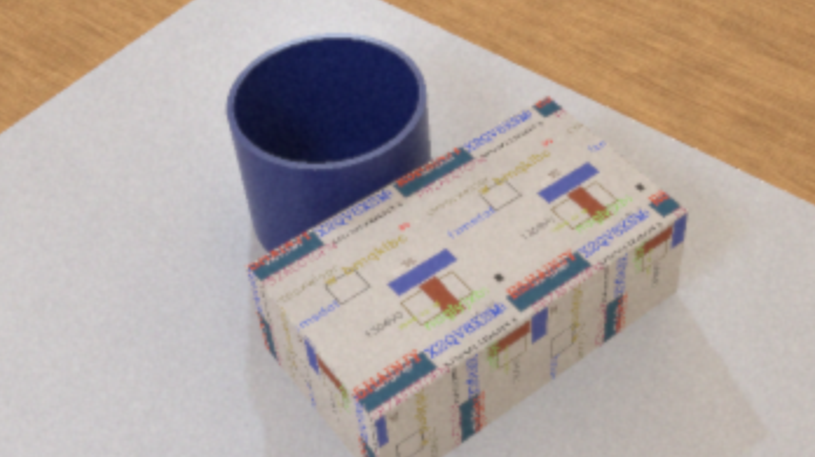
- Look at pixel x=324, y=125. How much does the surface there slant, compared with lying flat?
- 90°
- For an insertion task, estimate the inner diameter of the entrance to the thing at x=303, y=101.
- 0.095 metres
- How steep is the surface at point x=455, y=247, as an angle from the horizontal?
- 0°
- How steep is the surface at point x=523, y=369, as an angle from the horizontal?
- 90°
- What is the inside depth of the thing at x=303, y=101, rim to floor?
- 0.080 metres
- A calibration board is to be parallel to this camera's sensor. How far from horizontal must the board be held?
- 41°
